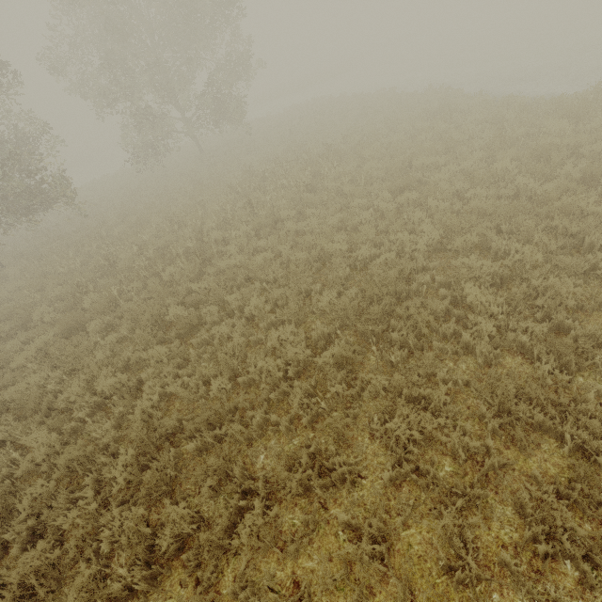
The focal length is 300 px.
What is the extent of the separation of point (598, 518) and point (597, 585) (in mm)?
632

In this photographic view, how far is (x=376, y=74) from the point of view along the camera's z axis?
34.7 metres

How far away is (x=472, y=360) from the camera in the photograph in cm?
471

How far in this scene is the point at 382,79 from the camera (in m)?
30.7

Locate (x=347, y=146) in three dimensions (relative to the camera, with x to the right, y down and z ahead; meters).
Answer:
(2.14, -7.12, 13.85)

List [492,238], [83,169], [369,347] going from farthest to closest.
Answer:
[83,169]
[492,238]
[369,347]

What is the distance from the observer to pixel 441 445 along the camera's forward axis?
395 centimetres

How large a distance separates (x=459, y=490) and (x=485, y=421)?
1066 millimetres

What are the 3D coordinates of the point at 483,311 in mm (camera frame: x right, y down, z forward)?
(2949, 174, 4852)

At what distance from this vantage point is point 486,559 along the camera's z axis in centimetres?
306

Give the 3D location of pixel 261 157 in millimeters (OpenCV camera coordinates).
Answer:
(-2184, -8027, 16844)

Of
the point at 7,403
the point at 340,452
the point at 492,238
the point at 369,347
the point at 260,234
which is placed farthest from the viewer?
the point at 260,234

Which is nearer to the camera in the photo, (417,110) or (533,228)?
(533,228)

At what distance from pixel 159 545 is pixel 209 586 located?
2.97ft

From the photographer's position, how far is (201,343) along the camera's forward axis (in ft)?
22.2

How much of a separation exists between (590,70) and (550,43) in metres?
11.0

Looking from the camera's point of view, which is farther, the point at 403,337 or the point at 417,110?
the point at 417,110

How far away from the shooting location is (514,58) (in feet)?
68.3

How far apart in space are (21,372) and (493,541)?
1088 centimetres

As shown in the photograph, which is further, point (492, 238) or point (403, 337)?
point (492, 238)

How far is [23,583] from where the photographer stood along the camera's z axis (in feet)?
13.1

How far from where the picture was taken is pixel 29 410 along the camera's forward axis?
638 cm

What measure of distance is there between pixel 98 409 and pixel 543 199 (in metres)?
10.3
